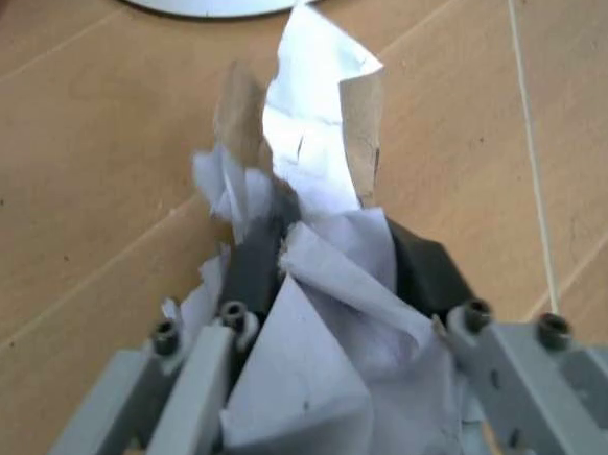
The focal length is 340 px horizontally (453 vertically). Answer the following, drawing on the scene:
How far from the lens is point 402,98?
209mm

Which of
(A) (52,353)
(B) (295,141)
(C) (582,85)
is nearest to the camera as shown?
(B) (295,141)

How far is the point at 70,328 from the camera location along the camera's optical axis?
16.2cm

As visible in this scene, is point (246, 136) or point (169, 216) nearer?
point (246, 136)

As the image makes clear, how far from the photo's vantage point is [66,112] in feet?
0.678

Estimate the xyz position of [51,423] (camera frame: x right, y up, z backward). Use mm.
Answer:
(-114, -67, -147)

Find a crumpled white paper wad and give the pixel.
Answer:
[313, 298]

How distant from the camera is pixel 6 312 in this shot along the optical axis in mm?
165

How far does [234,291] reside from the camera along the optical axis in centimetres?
10.0

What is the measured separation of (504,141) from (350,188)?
12.1cm

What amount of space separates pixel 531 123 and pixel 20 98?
315mm

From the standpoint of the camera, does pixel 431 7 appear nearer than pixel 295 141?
No

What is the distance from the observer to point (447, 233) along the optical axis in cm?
17.8

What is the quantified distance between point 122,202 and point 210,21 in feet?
0.368

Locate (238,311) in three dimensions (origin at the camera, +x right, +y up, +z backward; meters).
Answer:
(-0.018, -0.018, -0.093)

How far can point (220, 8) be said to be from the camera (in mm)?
221

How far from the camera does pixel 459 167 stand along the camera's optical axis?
7.56 inches

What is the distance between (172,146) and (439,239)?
154mm
